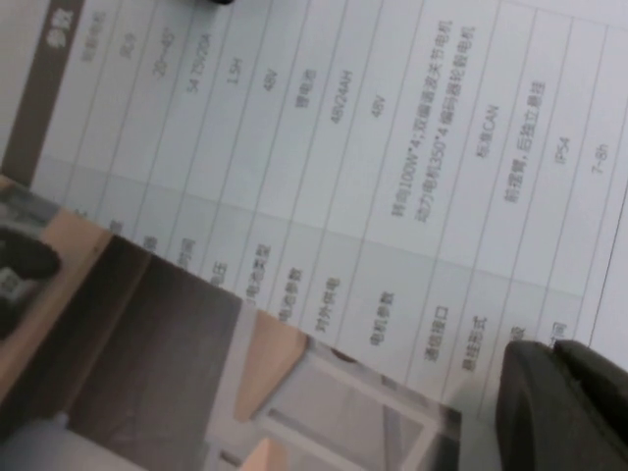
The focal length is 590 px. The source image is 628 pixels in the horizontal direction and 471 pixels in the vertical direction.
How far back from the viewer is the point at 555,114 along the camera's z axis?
131 mm

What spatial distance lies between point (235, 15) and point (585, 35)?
0.078 m

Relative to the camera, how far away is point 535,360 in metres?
0.103

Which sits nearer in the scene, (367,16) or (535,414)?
(535,414)

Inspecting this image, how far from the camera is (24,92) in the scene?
138 mm

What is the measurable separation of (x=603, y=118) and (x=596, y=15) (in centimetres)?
2.4

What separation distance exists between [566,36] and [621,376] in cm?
7.5

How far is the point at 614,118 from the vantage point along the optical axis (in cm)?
13.0

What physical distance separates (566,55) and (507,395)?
76mm

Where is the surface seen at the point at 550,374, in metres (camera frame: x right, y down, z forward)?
(0.039, 0.021, 0.098)

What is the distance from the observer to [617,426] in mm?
86

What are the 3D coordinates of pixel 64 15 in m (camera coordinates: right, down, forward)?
(-0.058, -0.054, 0.140)

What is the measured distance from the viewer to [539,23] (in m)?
0.132

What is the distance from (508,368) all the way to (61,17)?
125mm

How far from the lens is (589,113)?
0.130m

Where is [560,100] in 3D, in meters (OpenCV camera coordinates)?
(0.055, -0.031, 0.130)

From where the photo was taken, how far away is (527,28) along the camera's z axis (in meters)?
0.132

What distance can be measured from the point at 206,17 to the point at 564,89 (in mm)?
82

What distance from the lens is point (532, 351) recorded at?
0.355 feet
